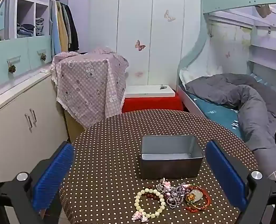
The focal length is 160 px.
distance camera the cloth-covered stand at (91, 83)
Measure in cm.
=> Estimated at 122.7 centimeters.
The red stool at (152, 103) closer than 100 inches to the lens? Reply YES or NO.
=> YES
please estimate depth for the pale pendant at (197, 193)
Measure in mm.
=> Depth: 314 millimeters.
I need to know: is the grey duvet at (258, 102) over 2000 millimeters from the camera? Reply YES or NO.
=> NO
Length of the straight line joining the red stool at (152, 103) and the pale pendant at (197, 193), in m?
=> I get 1.471 meters.
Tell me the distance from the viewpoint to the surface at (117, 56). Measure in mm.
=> Maybe 1557 millimeters.
